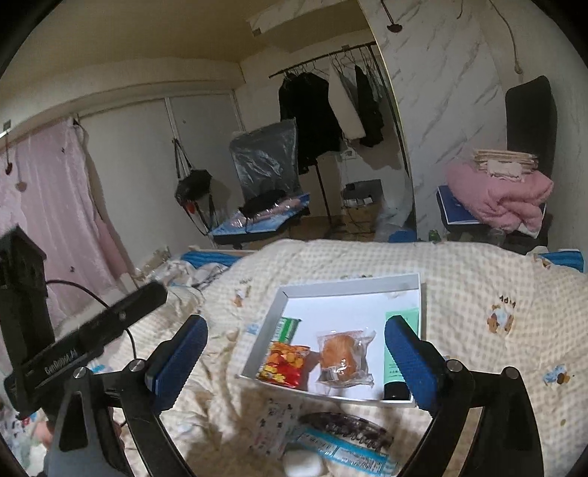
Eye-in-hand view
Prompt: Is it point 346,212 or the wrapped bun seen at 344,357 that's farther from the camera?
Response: point 346,212

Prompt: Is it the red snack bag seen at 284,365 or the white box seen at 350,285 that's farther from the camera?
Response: white box

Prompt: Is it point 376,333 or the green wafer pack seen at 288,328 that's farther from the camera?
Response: green wafer pack seen at 288,328

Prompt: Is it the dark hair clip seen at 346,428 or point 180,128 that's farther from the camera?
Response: point 180,128

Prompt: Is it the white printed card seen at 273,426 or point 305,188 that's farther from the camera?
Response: point 305,188

